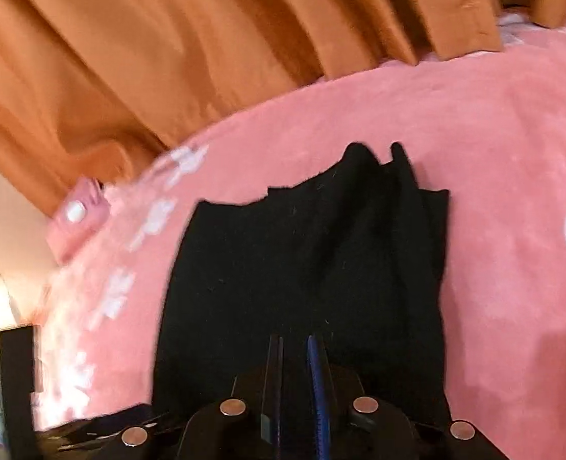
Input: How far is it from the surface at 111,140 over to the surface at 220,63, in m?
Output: 0.290 metres
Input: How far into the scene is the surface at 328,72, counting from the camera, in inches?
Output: 17.2 inches
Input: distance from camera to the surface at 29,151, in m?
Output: 0.579 metres
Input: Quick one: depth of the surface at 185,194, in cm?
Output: 53.1 centimetres
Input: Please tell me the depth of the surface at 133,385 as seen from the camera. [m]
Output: 0.322 metres
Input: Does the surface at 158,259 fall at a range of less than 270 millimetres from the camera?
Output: no
